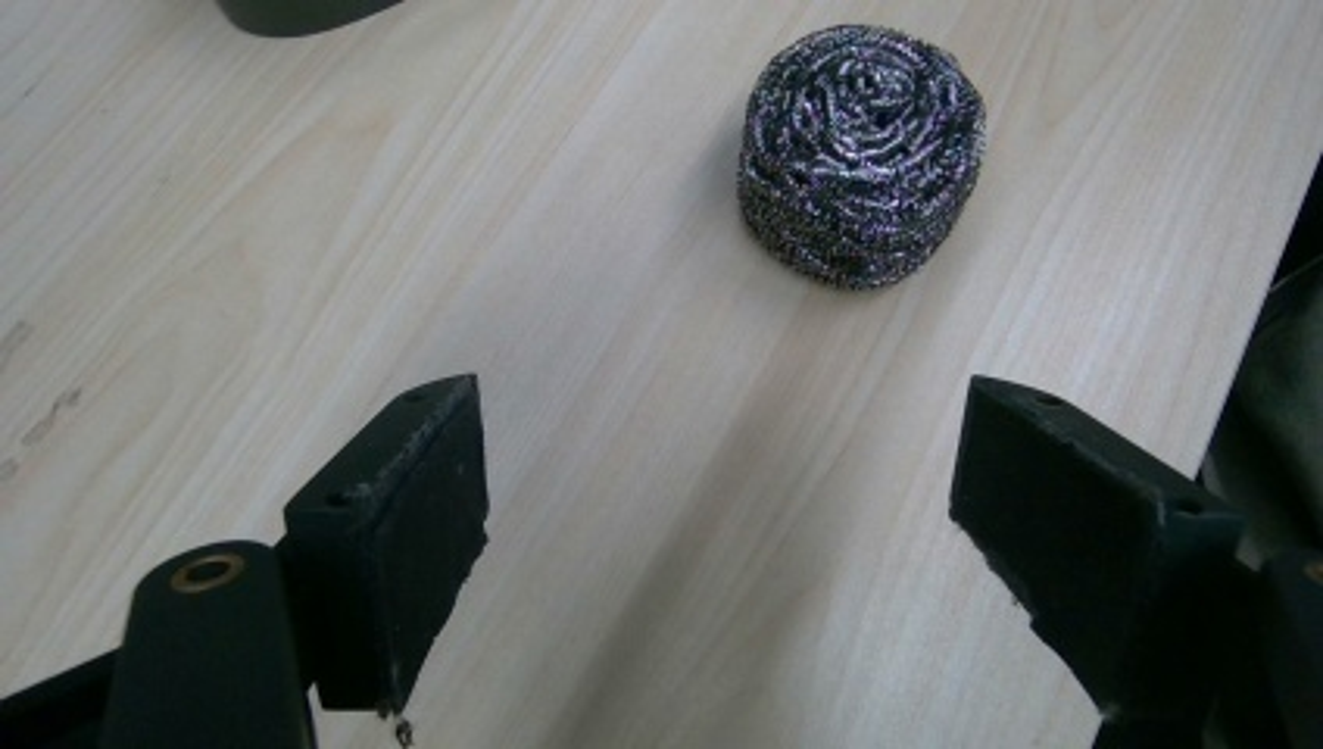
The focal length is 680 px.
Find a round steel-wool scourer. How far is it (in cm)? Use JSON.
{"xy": [865, 138], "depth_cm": 14.9}
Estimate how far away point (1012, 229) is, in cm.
18.5
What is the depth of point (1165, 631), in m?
0.067
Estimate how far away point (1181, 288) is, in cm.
17.8
